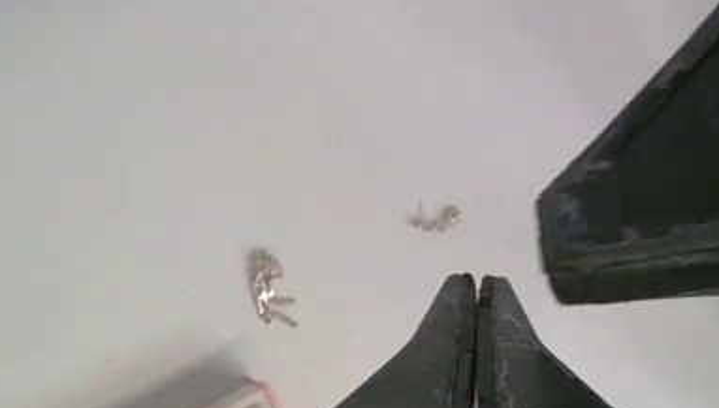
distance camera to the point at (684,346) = 0.443 m
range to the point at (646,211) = 0.125 m
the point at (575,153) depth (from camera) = 0.435 m
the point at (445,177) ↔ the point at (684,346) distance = 0.176 m
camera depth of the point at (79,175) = 0.350 m
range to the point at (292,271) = 0.374 m
